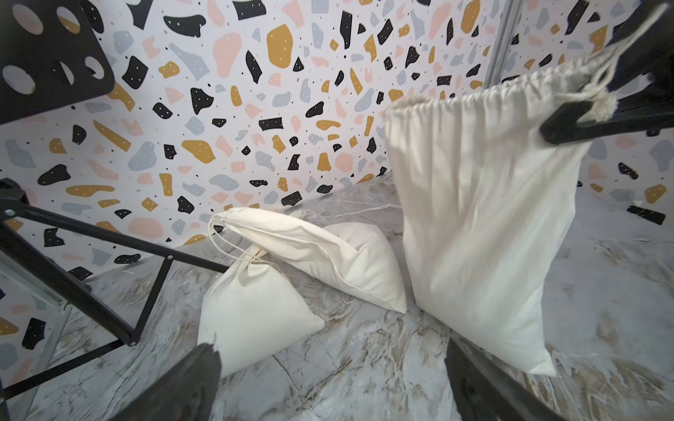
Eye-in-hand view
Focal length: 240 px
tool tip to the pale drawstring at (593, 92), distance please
19.3 centimetres

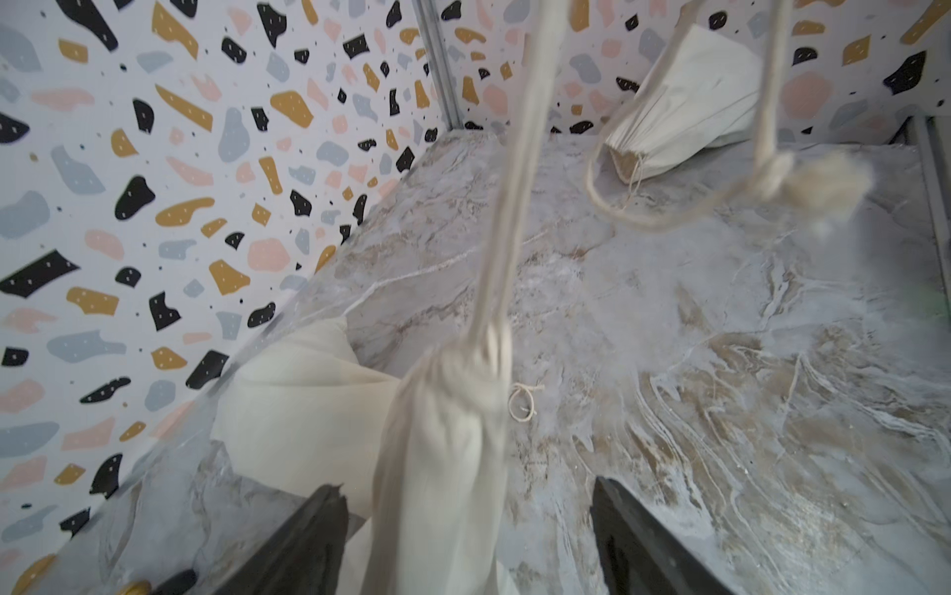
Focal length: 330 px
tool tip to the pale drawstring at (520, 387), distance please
26.5 centimetres

